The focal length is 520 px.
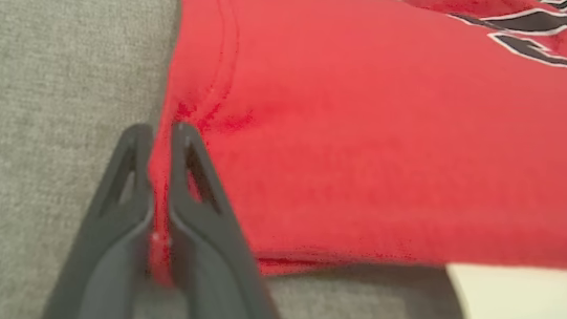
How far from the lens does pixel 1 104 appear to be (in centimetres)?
8.1

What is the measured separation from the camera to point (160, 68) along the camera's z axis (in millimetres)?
106

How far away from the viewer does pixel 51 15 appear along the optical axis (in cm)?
10.0

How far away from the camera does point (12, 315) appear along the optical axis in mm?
63

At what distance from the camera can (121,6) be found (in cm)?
11.2

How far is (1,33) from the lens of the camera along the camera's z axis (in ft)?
0.298
